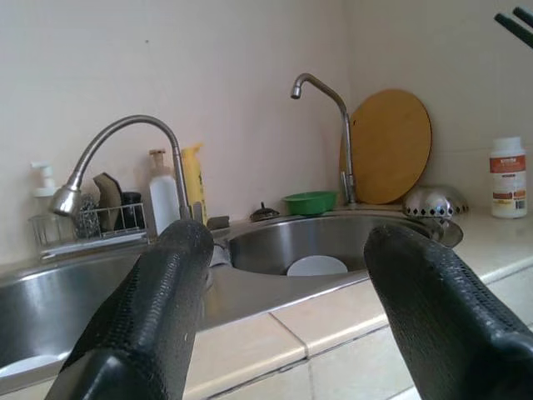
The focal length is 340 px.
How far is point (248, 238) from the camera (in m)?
0.763
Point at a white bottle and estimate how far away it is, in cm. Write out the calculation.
Location: (506, 177)
Edges: (506, 138), (510, 219)
Span in pixels = √((510 − 506)² + (219 − 138)²) = 81 px
Physical span ≈ 13.7 cm
Distance from the camera = focal length × physical span / span in pixels = 340 × 13.7 / 81 = 57.5 cm
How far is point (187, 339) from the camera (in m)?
0.076
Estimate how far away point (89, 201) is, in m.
0.666
